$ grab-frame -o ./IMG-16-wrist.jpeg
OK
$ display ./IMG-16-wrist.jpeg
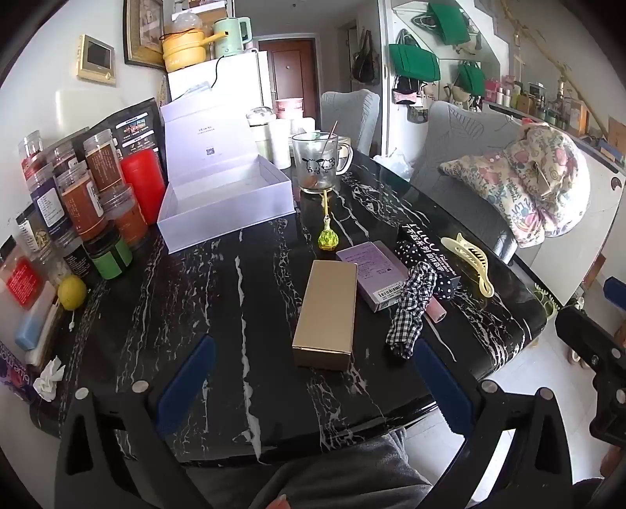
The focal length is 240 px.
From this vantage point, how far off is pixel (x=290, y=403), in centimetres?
17.1 cm.

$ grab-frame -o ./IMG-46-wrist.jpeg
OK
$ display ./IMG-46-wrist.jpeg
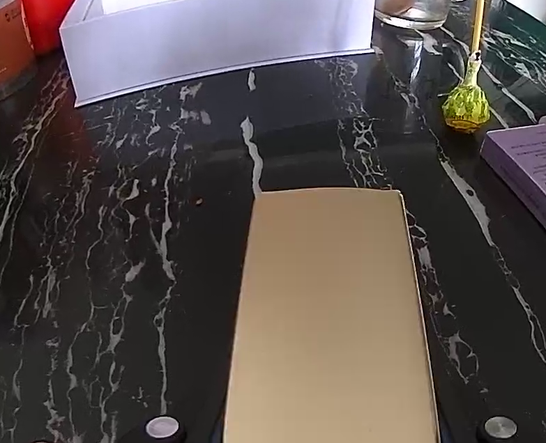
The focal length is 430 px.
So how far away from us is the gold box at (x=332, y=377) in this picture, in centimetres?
8.5 cm.

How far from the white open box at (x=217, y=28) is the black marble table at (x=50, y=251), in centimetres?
17.7 cm.

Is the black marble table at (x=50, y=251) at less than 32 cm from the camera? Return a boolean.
True

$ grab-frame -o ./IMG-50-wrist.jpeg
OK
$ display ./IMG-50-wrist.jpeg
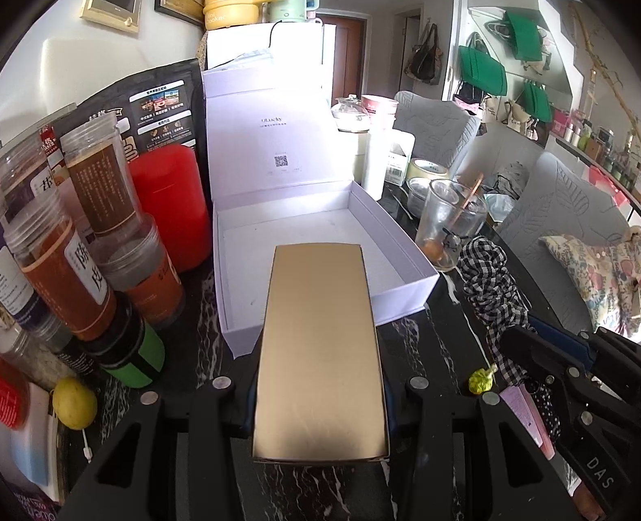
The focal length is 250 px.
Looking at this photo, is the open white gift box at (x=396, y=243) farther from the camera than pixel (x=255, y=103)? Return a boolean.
False

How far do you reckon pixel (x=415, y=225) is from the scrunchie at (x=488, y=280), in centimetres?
31.0 cm.

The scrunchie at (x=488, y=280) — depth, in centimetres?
11.7 cm.

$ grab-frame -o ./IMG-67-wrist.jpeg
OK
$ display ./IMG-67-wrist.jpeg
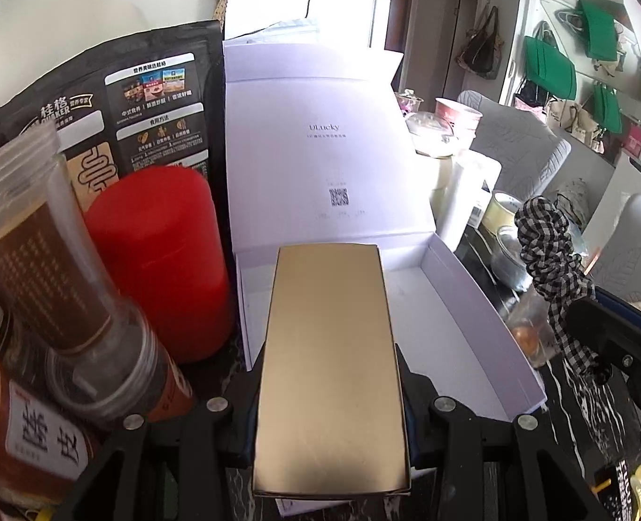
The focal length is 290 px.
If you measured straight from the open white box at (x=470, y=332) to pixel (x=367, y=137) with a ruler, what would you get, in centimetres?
24.6 cm.

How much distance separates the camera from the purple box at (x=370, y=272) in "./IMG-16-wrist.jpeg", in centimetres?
25.7 cm.

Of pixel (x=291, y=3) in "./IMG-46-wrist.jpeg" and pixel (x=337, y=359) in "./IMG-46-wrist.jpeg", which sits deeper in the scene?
Pixel (x=291, y=3) in "./IMG-46-wrist.jpeg".

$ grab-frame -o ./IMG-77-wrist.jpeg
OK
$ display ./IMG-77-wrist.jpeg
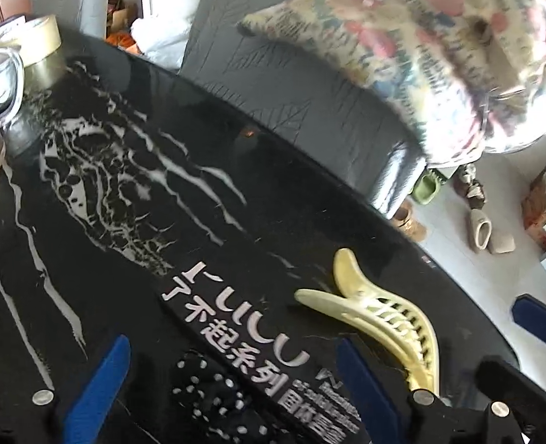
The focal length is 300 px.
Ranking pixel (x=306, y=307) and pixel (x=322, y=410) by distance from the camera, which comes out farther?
Pixel (x=306, y=307).

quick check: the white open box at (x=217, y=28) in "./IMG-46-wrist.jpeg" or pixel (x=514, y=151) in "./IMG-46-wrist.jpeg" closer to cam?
Pixel (x=514, y=151) in "./IMG-46-wrist.jpeg".

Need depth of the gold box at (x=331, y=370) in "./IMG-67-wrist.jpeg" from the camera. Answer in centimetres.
8.6 cm.

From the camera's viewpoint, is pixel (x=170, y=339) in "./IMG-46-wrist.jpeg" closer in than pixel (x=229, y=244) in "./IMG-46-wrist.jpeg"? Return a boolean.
True

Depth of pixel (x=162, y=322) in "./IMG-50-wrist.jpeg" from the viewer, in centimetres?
23.3 cm.

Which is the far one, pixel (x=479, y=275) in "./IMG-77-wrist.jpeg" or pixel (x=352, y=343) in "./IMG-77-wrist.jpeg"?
Pixel (x=479, y=275) in "./IMG-77-wrist.jpeg".

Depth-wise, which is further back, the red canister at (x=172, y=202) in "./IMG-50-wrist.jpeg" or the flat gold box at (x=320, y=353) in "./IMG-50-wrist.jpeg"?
The red canister.

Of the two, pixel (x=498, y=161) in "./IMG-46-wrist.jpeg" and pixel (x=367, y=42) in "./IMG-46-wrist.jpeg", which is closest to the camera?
Pixel (x=498, y=161) in "./IMG-46-wrist.jpeg".

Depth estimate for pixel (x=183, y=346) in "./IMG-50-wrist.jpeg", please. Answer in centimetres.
22.8 cm.

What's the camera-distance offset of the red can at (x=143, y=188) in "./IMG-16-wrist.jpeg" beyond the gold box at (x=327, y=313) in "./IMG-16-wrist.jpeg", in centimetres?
17.8 cm.

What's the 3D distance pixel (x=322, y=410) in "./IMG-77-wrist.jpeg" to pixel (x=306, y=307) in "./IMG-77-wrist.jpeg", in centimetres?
5.5 cm.

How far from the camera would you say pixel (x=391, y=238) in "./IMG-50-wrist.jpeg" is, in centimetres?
32.1 cm.

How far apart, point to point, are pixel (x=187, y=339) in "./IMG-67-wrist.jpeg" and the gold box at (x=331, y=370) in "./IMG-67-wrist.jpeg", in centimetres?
16.7 cm.

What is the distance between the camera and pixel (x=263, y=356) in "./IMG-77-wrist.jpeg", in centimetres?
11.2 cm.

